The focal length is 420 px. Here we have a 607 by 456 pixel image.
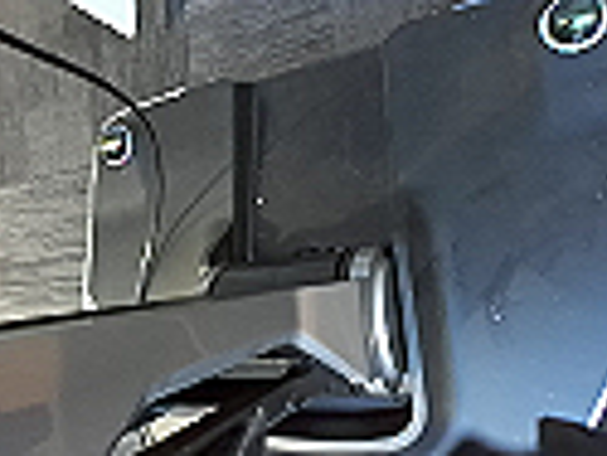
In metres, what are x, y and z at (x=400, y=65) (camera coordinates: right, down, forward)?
(0.104, -0.173, 0.444)

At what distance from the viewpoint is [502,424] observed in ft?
1.11

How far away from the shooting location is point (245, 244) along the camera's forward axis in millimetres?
493

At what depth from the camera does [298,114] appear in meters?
0.53

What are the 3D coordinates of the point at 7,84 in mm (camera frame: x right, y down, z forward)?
(-721, -350, 1086)

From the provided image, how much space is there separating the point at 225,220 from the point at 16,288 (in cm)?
83.5

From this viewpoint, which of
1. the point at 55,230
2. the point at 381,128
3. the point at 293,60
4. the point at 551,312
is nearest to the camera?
the point at 551,312

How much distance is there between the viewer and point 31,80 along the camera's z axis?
105.2cm

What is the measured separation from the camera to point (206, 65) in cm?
86.1

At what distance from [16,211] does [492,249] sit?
3.620 ft

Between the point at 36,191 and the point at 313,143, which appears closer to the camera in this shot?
the point at 313,143

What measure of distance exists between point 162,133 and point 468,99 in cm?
37.5

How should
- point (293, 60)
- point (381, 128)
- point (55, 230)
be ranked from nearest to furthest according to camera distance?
point (381, 128), point (293, 60), point (55, 230)

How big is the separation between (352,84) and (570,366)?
370 mm

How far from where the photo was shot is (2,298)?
3.542ft

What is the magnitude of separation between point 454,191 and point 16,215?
1065 millimetres

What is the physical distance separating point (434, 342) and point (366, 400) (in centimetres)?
9.5

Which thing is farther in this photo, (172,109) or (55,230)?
(55,230)

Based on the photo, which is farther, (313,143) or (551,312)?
(313,143)

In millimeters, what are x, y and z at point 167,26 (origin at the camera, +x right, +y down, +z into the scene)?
(-279, -416, 898)

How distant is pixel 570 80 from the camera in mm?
368

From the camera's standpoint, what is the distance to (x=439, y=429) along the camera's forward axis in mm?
358

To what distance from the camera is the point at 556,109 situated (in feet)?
1.21
